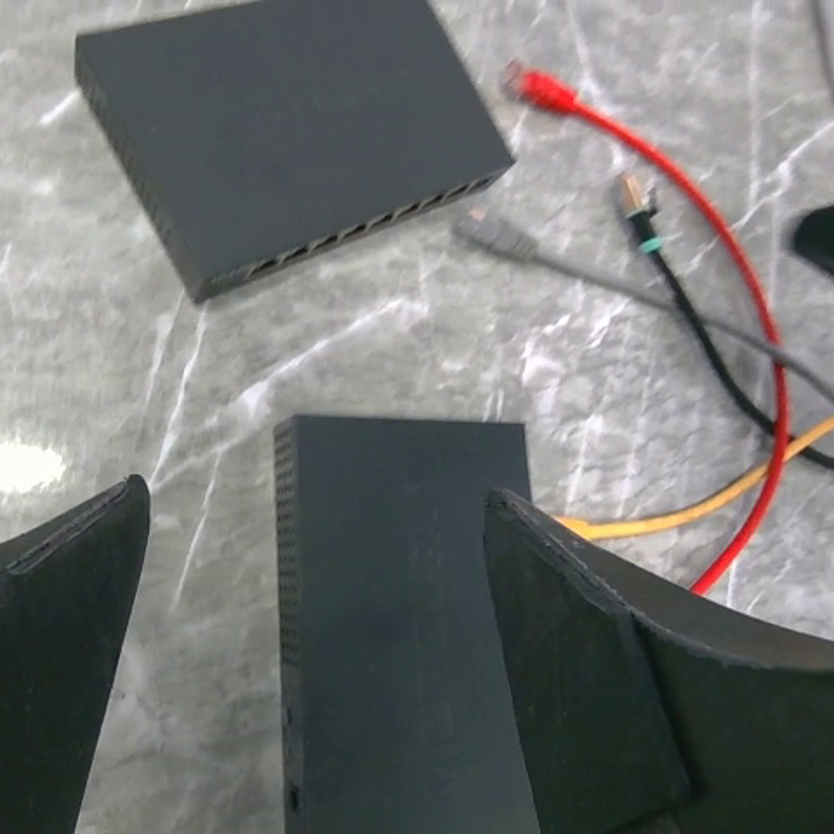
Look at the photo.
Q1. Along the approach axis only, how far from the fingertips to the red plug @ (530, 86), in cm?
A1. Approximately 26.2 cm.

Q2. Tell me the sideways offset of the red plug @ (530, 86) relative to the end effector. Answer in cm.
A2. It comes to 9.6 cm to the right.

